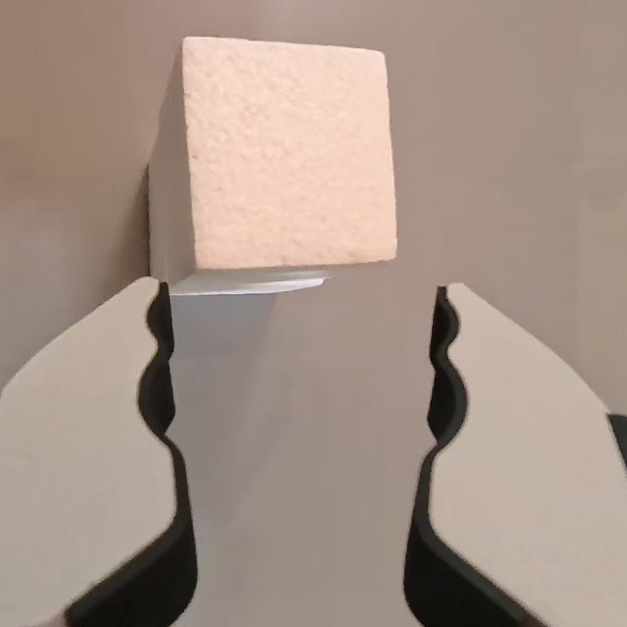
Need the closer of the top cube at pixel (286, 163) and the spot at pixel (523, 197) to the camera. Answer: top cube at pixel (286, 163)
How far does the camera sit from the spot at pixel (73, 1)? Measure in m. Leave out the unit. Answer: 0.214
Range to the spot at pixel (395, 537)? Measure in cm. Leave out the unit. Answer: 24.8
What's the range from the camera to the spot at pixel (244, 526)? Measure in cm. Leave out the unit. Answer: 22.8
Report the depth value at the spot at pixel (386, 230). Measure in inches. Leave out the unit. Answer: 5.6
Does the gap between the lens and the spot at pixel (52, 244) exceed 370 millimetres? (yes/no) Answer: no
